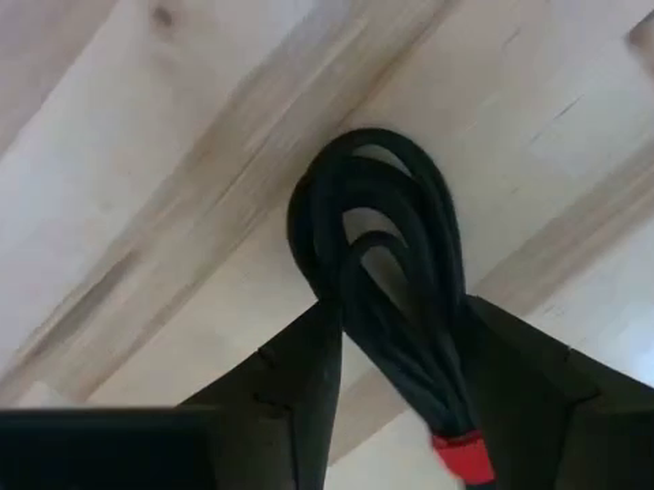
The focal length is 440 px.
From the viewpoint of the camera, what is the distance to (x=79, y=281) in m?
0.116

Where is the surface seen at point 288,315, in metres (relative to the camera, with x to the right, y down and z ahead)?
(-0.010, 0.018, 0.114)

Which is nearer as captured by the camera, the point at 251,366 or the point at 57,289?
the point at 251,366

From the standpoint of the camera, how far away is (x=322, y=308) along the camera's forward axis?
0.095 m

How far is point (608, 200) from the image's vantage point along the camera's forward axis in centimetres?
10.0

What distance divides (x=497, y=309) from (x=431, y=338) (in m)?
0.021

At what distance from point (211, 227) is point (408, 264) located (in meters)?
0.047

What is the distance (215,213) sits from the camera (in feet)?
0.350

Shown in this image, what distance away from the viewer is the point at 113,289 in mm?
116

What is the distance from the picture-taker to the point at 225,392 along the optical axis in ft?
0.209

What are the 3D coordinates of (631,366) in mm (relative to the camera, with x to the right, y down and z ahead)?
(82, 33, 112)

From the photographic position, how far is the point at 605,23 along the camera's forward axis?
8.9 centimetres

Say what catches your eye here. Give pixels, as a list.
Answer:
- red tie [461, 456]
- coiled black cable [382, 233]

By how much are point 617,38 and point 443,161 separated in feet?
0.148

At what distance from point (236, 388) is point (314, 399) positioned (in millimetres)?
15

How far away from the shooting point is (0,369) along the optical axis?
127 millimetres

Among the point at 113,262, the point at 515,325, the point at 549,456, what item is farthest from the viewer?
the point at 113,262

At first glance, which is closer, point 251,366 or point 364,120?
point 251,366
